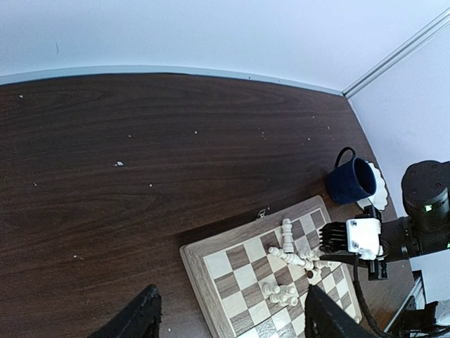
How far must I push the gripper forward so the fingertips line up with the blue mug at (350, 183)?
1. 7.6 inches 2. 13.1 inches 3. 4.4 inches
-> 2
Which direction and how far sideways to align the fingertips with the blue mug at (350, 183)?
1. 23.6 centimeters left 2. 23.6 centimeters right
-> 2
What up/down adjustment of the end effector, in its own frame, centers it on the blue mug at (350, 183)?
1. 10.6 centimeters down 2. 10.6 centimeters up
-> 1
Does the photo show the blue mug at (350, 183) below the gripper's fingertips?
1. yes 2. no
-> 2
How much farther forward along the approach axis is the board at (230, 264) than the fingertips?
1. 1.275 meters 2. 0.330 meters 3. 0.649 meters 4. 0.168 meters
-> 4
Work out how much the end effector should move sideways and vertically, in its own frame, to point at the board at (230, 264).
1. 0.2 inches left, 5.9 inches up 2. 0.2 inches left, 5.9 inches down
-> 2
